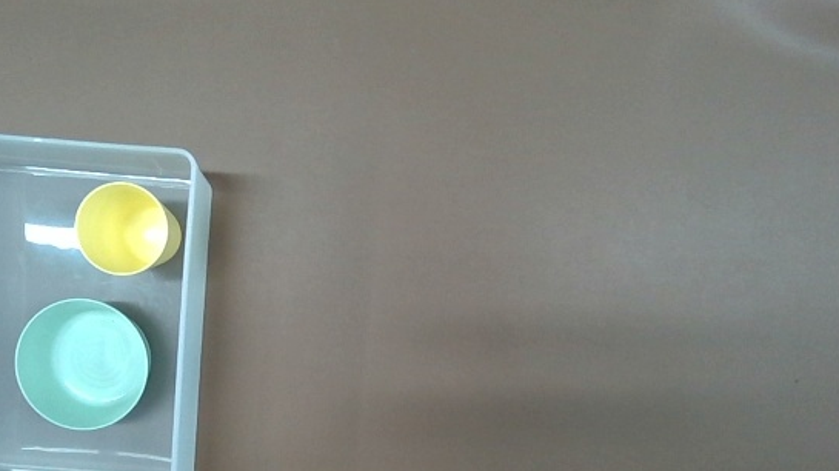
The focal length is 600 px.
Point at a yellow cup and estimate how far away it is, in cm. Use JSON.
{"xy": [130, 233], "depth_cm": 56.5}
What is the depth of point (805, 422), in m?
0.609
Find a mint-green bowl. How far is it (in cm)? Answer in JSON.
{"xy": [80, 353], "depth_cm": 58.5}
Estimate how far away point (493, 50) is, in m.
0.574
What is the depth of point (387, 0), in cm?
56.8
